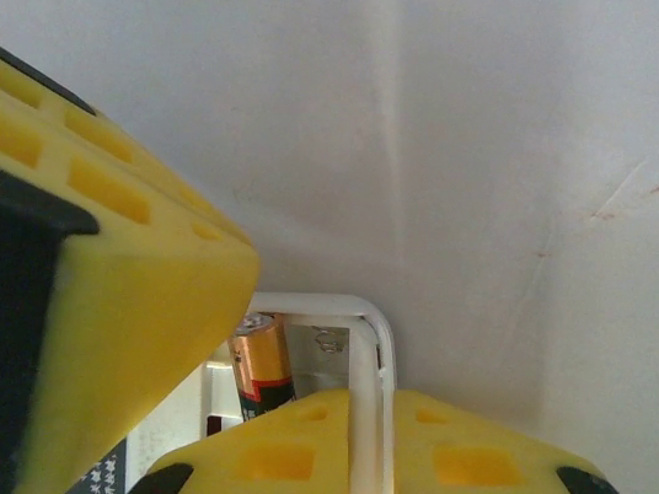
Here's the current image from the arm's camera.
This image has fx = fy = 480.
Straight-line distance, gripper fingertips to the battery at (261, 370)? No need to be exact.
1 in
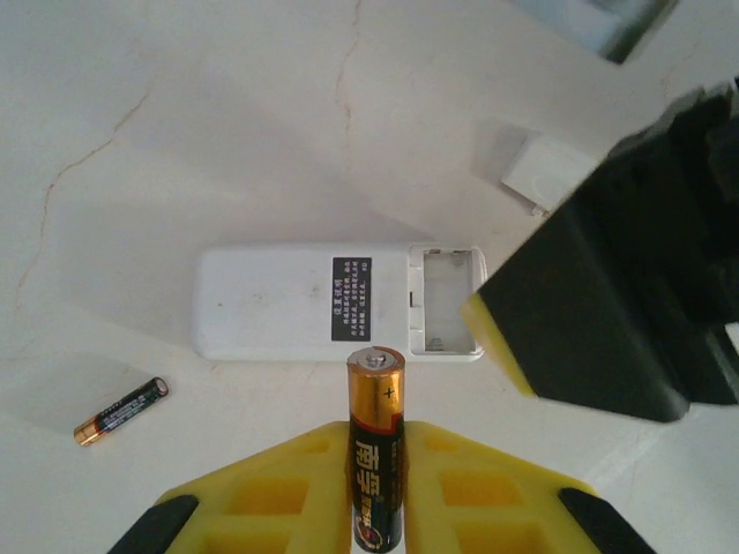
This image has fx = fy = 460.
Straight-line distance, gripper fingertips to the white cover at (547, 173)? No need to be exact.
7 in
